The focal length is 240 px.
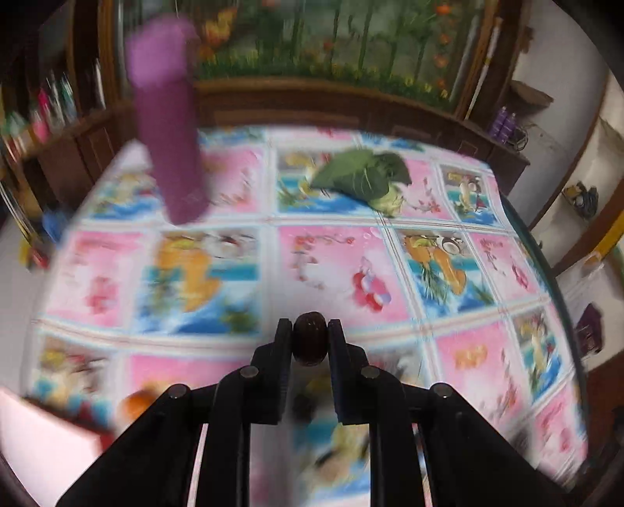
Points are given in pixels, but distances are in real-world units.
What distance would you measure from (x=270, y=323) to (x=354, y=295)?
85mm

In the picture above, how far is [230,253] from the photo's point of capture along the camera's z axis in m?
0.242

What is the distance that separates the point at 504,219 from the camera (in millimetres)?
373

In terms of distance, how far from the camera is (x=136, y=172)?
301 millimetres

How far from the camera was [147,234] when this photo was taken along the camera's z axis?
0.243 metres

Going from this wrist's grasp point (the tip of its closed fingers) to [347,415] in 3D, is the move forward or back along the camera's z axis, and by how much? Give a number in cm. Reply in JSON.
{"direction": "back", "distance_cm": 6.6}

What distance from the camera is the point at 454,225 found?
1.058ft

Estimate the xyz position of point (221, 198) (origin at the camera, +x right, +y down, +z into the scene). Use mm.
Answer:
(-115, -86, 292)

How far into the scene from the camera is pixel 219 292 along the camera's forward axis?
0.214 metres

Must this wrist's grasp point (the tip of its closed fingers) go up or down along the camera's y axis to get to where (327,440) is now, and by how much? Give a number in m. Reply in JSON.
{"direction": "down", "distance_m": 0.102}

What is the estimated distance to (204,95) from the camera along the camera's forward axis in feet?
2.569

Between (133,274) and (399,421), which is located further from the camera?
(133,274)

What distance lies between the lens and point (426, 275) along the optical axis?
255 millimetres

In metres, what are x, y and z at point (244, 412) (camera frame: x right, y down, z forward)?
(-0.020, 0.045, 0.061)

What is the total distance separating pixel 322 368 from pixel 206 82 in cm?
115.3

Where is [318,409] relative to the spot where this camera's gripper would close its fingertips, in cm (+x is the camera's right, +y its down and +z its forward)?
(0.7, 7.9, 3.4)

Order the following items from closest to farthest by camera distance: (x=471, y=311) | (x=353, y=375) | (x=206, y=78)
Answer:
1. (x=353, y=375)
2. (x=471, y=311)
3. (x=206, y=78)

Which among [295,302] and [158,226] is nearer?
[295,302]

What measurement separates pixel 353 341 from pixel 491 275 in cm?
23.7

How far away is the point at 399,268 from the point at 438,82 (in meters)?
1.234

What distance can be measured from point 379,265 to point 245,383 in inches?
8.36

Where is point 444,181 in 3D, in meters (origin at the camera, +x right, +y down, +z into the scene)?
(0.244, -0.150, 0.368)

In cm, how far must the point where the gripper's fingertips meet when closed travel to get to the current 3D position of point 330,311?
8.9

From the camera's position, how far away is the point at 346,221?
29.0cm

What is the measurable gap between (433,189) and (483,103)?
1272 mm

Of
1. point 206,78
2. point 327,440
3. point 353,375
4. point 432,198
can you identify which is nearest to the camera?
point 353,375
